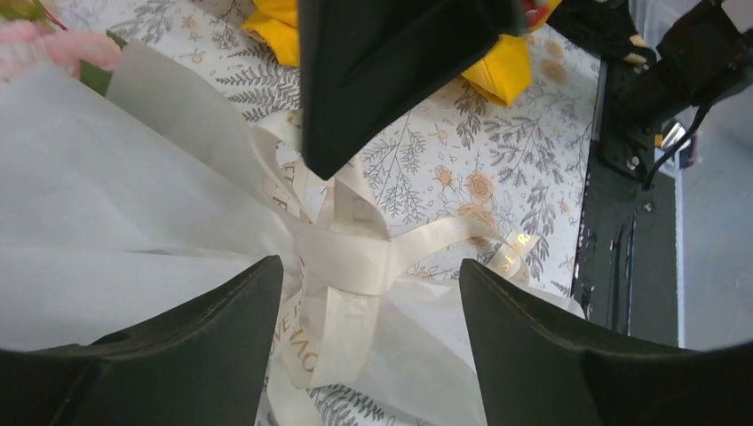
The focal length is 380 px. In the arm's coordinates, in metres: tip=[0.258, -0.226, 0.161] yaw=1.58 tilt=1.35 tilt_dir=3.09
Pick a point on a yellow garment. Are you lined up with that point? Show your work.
Yellow garment: at (497, 74)
Spot straight below the gripper: (360, 280)
Gap right in the image ~ 0.143 m
Gap up in the image ~ 0.232 m
Image right, in the arm's axes = (cos(yaw), sin(yaw)) = (cos(1.58), sin(1.58)) = (-0.009, 1.000)
Image up, in the arm's axes = (-sin(yaw), cos(yaw)) = (-1.000, -0.009)
Move = gap right * image right + gap up * image up = 0.143 * (-0.009, 1.000) + 0.232 * (-1.000, -0.009) = (-0.233, 0.141) m
Goal = tip + move = (0.258, -0.226) + (-0.233, 0.141) = (0.025, -0.085) m
Length of the move = sqrt((-0.233)**2 + 0.141**2) = 0.272 m
Lined up (within 0.02 m)? 0.272 >= 0.02, so no
